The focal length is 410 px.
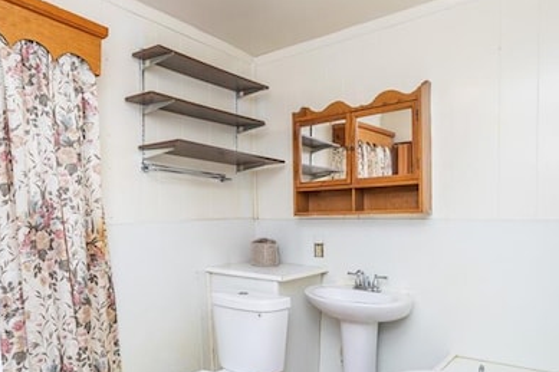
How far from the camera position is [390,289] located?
234 centimetres

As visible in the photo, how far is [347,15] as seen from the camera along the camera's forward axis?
246cm

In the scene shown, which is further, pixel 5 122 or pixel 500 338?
pixel 500 338

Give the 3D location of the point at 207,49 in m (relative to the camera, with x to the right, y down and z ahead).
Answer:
(-0.47, -0.85, 2.66)

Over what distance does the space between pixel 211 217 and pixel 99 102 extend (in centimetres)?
95

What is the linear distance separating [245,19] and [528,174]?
1.69 meters

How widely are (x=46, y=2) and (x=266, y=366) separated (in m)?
1.96

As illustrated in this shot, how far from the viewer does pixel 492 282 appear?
2072 mm

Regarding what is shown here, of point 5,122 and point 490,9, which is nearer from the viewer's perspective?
point 5,122

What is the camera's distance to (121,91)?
212 centimetres

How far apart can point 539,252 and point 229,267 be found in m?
1.60

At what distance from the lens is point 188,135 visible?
2.51 m

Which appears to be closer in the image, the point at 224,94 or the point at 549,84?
the point at 549,84

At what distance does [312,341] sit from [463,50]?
5.95 feet

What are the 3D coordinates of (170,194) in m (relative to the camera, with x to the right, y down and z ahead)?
(-0.63, 0.05, 2.32)

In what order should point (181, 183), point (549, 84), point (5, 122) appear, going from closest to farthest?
point (5, 122)
point (549, 84)
point (181, 183)

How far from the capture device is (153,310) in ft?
6.96

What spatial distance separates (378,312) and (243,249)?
1.07 metres

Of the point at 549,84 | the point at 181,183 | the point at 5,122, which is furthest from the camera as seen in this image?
the point at 181,183

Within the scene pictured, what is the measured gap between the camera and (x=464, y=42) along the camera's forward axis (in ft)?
7.36

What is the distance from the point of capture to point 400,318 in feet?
7.08

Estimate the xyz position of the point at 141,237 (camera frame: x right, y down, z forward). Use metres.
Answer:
(-0.74, 0.28, 2.12)

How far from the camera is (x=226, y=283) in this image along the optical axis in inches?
93.1
